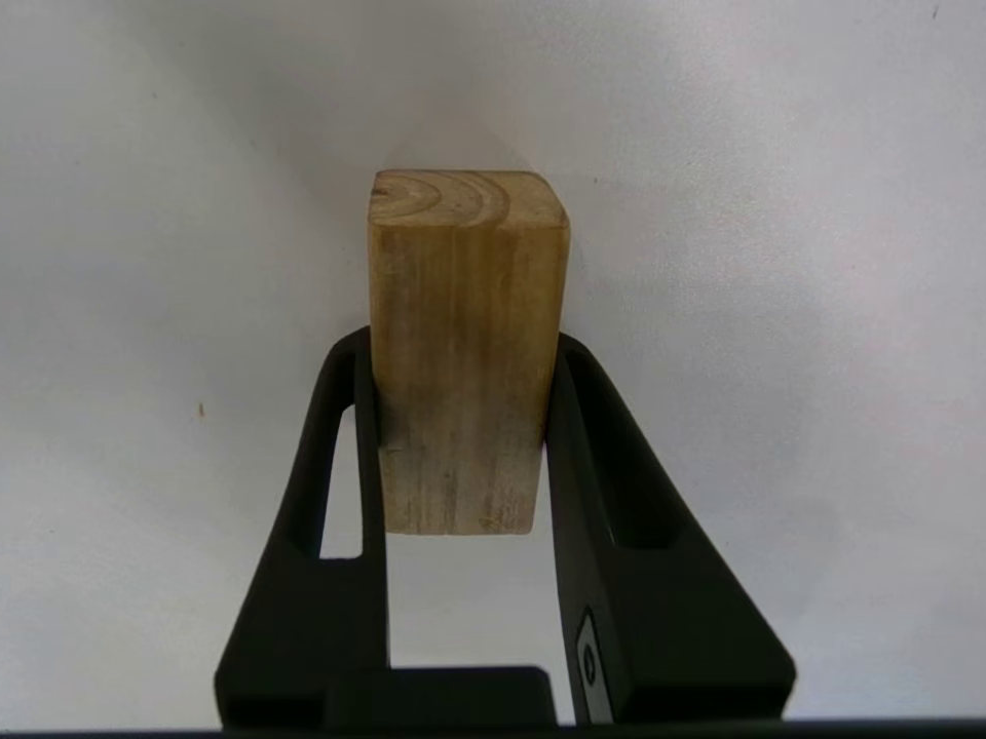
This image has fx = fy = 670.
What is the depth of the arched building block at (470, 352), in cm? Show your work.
Physical span ~ 2.8 cm
Edges: (371, 352), (556, 352)
Apparent span = 556 - 371 = 185 px
Depth = focal length * physical span / apparent span = 670 * 2.8 / 185 = 10.1 cm
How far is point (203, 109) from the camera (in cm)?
11.4
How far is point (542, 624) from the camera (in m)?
0.184
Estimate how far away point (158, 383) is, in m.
0.143
